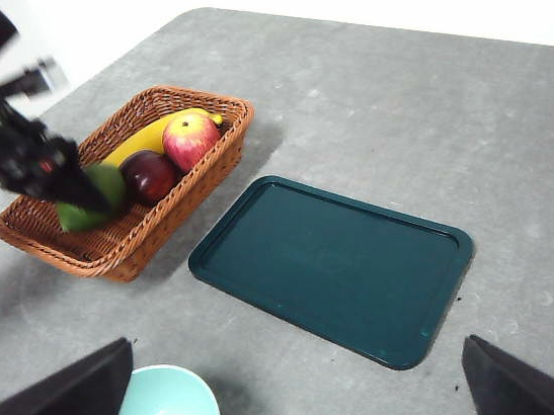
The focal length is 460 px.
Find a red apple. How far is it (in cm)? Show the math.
Position in the image: (193, 139)
Edges: (168, 156), (208, 118)
Apparent size = √((208 − 168)² + (156 − 118)²) = 55 px
Actual size ≈ 6.7 cm
Depth = focal length × actual size / apparent size = 460 × 6.7 / 55 = 56.0 cm
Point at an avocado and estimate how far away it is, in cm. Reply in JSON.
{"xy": [112, 183], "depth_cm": 51.2}
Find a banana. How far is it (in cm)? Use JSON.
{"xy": [144, 141], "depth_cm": 58.1}
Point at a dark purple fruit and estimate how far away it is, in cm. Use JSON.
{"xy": [150, 174], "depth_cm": 52.2}
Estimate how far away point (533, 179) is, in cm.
49.5
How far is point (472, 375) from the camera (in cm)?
11.5
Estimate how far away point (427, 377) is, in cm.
37.9
